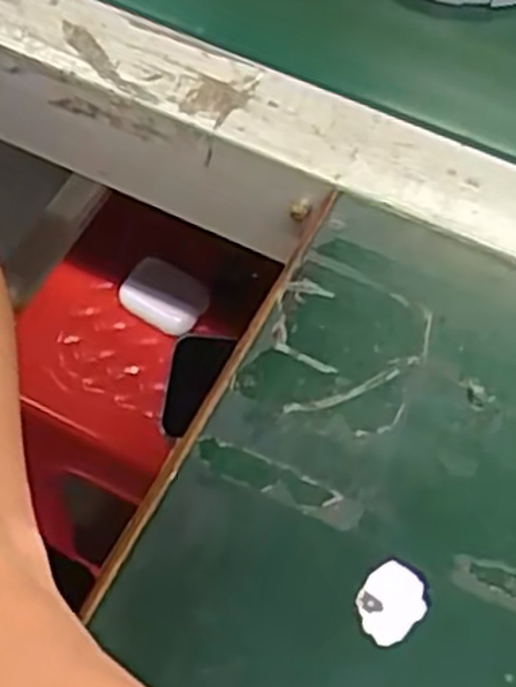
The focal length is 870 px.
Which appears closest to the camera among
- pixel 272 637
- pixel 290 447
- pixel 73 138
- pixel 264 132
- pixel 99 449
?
pixel 272 637

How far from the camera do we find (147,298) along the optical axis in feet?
1.940

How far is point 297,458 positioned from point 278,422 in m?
0.013

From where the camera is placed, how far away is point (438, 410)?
26.6cm

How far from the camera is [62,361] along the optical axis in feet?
1.950

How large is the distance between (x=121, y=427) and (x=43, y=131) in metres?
0.253

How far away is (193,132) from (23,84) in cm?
7.5

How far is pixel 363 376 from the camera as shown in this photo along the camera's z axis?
0.268m

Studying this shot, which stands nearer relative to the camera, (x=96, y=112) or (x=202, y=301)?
(x=96, y=112)

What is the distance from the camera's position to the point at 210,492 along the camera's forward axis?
24.7cm

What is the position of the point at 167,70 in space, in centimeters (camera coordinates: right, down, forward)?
(-3.4, -10.1, 32.5)

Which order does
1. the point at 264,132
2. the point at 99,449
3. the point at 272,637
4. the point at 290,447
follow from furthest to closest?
1. the point at 99,449
2. the point at 264,132
3. the point at 290,447
4. the point at 272,637

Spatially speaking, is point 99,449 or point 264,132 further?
point 99,449

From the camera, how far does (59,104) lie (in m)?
0.340

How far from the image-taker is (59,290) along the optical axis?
2.010 ft

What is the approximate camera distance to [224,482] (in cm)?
24.9

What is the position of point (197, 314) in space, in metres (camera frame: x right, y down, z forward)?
(-0.041, -0.019, 0.589)

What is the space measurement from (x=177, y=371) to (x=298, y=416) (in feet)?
1.068

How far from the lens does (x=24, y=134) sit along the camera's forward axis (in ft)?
1.201

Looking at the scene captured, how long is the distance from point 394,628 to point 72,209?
0.820m

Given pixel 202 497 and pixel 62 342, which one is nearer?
pixel 202 497

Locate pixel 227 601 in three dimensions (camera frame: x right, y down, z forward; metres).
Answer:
(-0.009, 0.071, 0.235)

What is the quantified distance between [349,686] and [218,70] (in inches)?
8.70
